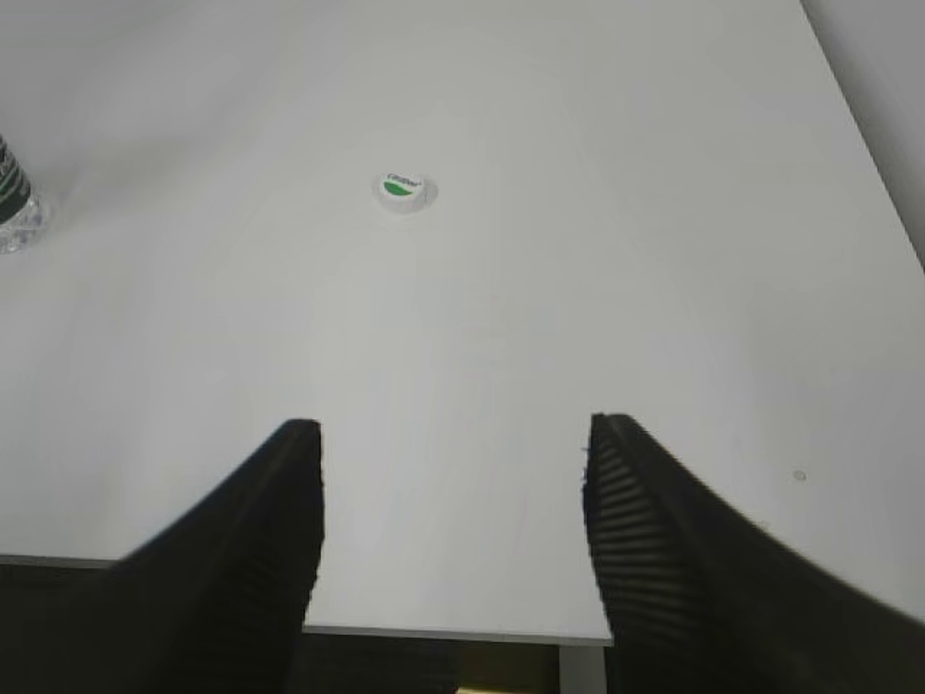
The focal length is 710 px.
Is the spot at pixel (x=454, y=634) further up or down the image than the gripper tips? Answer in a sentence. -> The spot at pixel (x=454, y=634) is further down in the image.
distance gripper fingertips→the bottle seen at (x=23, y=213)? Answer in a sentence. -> The separation between the fingertips and the bottle seen at (x=23, y=213) measures 42.3 centimeters.
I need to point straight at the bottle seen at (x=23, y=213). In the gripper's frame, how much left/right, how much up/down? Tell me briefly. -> Go 25.9 centimeters to the left and 4.8 centimeters down.
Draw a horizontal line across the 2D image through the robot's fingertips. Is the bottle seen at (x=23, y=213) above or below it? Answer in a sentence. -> In the 2D image, the bottle seen at (x=23, y=213) is above the robot's fingertips.
